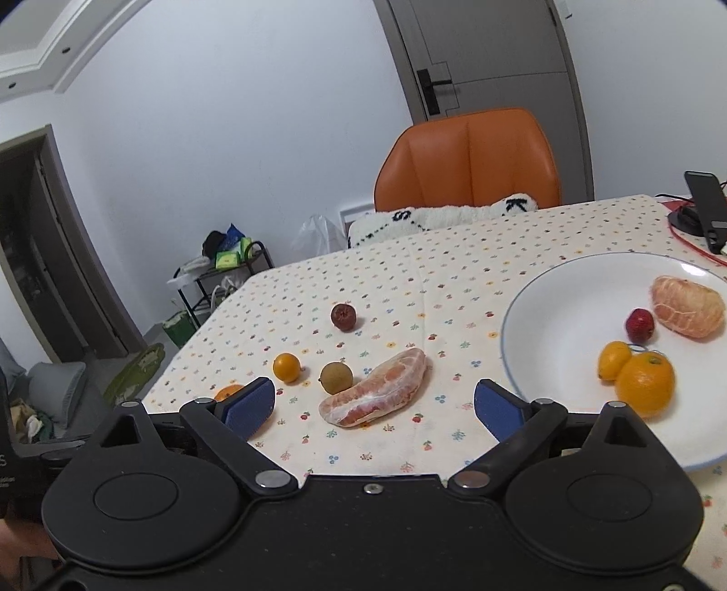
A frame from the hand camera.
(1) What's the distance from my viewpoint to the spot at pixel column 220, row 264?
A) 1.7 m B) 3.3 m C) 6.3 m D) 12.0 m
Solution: A)
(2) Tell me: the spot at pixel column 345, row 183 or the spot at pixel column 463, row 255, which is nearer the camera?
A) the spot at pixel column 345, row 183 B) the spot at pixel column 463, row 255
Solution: B)
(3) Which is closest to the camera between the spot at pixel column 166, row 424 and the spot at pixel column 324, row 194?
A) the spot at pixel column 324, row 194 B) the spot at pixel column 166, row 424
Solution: B)
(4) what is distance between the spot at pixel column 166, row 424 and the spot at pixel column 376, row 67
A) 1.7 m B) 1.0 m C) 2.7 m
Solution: A)
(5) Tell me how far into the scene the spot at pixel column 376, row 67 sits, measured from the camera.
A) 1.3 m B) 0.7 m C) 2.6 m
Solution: A)
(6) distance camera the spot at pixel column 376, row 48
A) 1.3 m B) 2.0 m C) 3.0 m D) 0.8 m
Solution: A)
